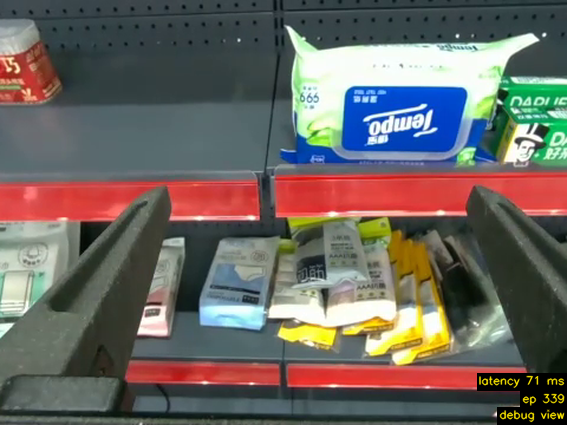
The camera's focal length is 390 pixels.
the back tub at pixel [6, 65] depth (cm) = 44
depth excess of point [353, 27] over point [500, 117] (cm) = 20
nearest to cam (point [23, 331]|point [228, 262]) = point [23, 331]
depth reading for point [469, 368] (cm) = 62
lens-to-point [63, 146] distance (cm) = 41
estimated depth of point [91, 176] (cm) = 37
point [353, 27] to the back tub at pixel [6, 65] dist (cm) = 43
